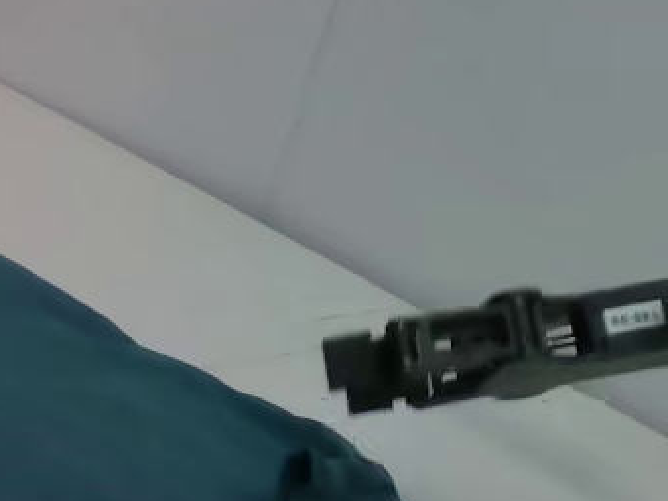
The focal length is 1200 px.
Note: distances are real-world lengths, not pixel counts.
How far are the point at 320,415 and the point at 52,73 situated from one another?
58.0 cm

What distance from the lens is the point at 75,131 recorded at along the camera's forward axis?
1.04m

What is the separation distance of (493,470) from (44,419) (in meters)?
0.25

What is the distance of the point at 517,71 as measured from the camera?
0.88m

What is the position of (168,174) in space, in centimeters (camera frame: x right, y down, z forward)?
(-13.9, -6.4, 101.9)

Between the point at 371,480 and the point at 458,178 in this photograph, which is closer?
the point at 371,480

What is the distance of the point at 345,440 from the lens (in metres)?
0.57

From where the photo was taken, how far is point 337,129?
3.134 feet

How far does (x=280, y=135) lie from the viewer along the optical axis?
3.220 ft

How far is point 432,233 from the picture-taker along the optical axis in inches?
36.08

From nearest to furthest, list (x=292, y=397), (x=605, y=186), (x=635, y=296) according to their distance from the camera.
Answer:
(x=635, y=296) → (x=292, y=397) → (x=605, y=186)

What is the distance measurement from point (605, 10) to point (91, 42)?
0.46 meters

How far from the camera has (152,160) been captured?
1.04m

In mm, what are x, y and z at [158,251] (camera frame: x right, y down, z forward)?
(-116, 1, 802)

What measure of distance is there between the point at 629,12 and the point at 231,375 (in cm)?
40.4

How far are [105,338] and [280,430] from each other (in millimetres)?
105

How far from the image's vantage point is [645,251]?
836 millimetres

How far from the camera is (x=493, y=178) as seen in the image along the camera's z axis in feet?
2.92

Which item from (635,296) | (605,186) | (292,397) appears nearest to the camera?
(635,296)

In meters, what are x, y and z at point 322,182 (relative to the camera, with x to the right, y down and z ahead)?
(-0.009, -0.055, 0.964)

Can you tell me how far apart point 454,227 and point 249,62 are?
229mm

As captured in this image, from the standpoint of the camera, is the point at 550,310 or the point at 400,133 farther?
the point at 400,133
